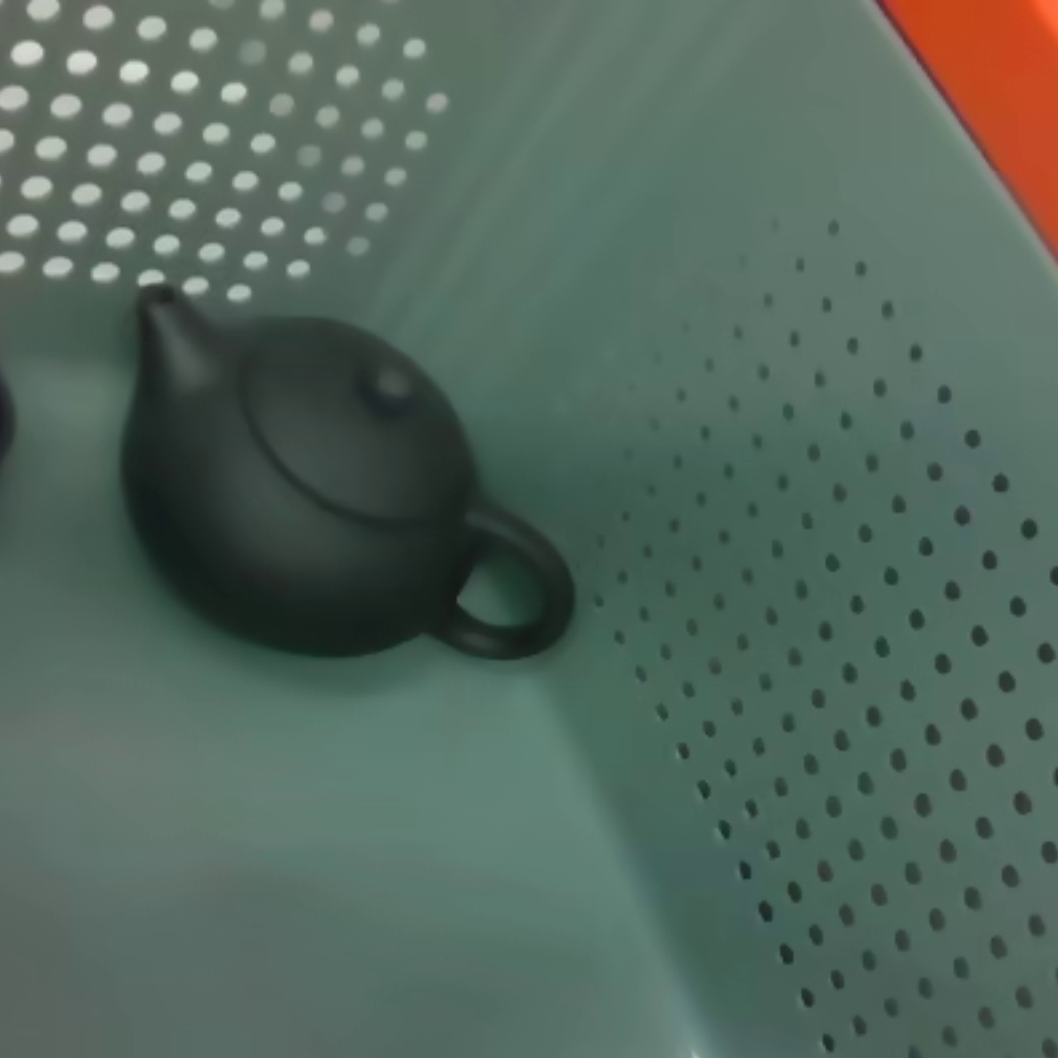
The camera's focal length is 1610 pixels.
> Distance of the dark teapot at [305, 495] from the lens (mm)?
328 mm
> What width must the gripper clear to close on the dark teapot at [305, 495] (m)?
0.090 m
